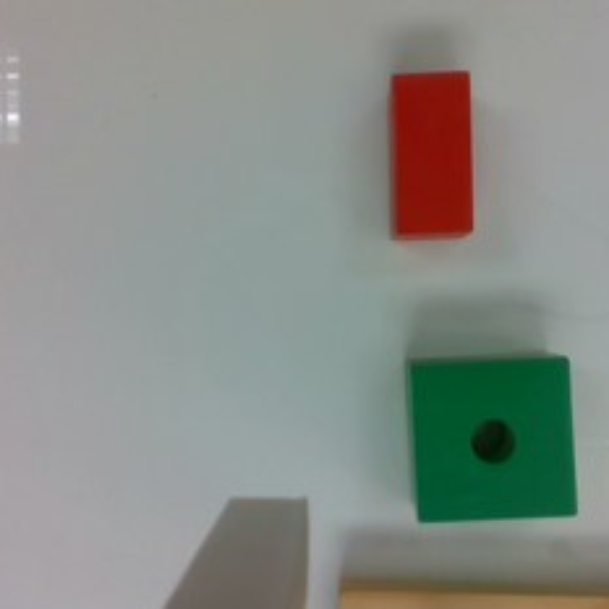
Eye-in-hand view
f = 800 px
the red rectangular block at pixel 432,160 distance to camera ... 12 inches
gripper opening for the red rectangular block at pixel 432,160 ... 1 inch
